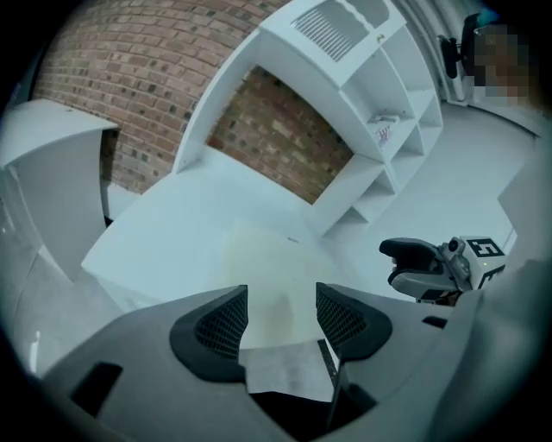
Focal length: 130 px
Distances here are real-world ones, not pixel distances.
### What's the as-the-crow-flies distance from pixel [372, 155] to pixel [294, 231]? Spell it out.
five hundred forty millimetres

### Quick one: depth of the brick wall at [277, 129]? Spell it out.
five hundred eighty-five millimetres

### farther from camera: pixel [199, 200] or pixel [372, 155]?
pixel [372, 155]

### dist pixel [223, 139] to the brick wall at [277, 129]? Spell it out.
two hundred seventy-two millimetres

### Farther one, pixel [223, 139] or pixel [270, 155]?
pixel [270, 155]

